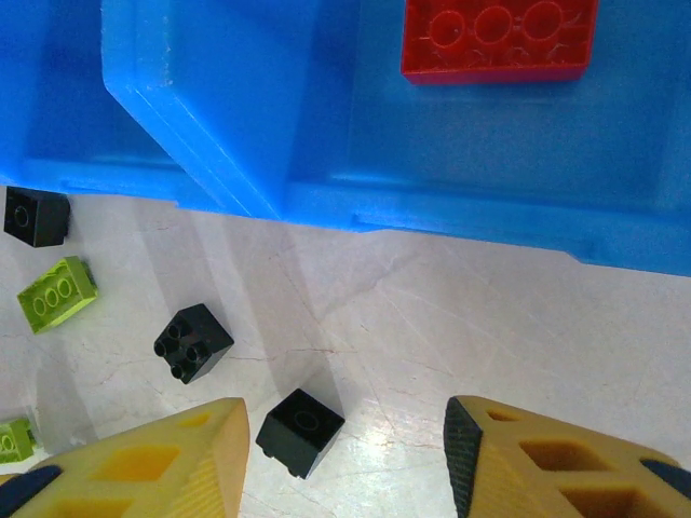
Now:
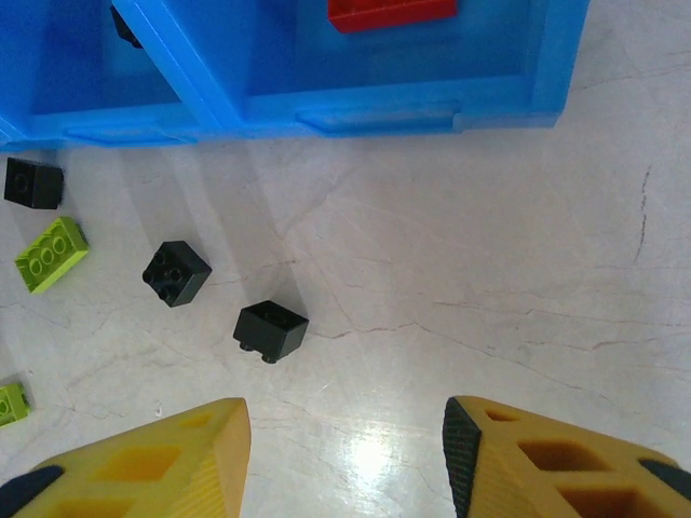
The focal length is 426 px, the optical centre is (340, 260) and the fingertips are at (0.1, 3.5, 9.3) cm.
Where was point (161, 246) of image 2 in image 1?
[176, 315]
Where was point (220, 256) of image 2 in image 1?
[244, 328]
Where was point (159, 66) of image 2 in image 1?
[173, 157]
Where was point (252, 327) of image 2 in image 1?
[279, 438]
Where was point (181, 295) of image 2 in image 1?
[198, 373]
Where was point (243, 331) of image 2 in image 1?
[268, 439]
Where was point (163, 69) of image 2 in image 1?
[178, 159]
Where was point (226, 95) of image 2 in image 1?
[261, 191]
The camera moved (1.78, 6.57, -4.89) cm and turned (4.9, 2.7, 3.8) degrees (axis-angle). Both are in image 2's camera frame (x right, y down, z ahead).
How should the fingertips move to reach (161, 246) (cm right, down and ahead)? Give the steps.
Same point in image 1: (176, 315)
Lens distortion: small
Without the rotation = (176, 315) rotated by (-4.9, -2.7, -3.8) degrees = (155, 366)
Parallax in y = 366 - 246 = 120 px
Pixels from centre = 366 - 260 = 106 px
Depth = (focal length * move down - pixels from centre * move ahead) / parallax = (426 * 6.57 - 106 * (-4.89)) / 120 = (2798.82 - (-518.34)) / 120 = 3317.16 / 120 = 27.6 cm
Right of the camera = (x - centre x) * depth / focal length = (161 - 340) * 27.6 / 426 = -11.6 cm
Down from the camera = (y - centre y) * depth / focal length = (246 - 260) * 27.6 / 426 = -0.9 cm
From the fingertips = (right, down, depth) - fingertips = (-11.6, -0.9, 27.6) - (0.1, 3.5, 9.3) = (-11.7, -4.4, 18.3) cm
Would closing now pinch that exact spot? no
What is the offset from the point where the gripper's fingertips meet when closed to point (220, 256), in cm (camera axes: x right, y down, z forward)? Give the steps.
Same point in image 1: (244, 328)
Lens distortion: small
Without the rotation = (244, 328) rotated by (-4.9, -2.7, -3.8) degrees = (227, 374)
Parallax in y = 374 - 256 = 118 px
Pixels from centre = 374 - 260 = 114 px
Depth = (focal length * move down - pixels from centre * move ahead) / parallax = (426 * 6.57 - 114 * (-4.89)) / 118 = (2798.82 - (-557.46)) / 118 = 3356.28 / 118 = 28.4 cm
Right of the camera = (x - centre x) * depth / focal length = (220 - 340) * 28.4 / 426 = -8.0 cm
Down from the camera = (y - centre y) * depth / focal length = (256 - 260) * 28.4 / 426 = -0.3 cm
From the fingertips = (right, down, depth) - fingertips = (-8.0, -0.3, 28.4) - (0.1, 3.5, 9.3) = (-8.1, -3.8, 19.1) cm
Would closing now pinch that exact spot? no
